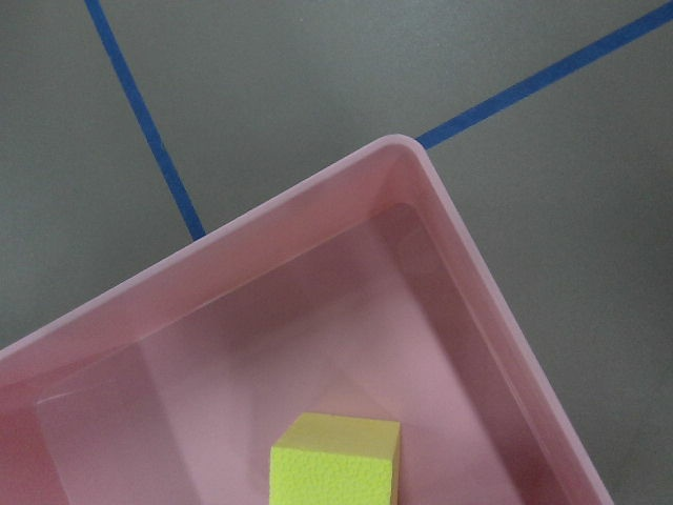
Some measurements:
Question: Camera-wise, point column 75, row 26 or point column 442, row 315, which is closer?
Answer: Point column 442, row 315.

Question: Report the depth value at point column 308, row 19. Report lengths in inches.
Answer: Around 12.5 inches.

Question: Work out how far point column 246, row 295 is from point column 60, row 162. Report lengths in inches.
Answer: Around 6.8 inches.

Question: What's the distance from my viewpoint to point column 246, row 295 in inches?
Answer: Around 12.5 inches.

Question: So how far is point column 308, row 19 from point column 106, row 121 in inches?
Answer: Around 6.3 inches.

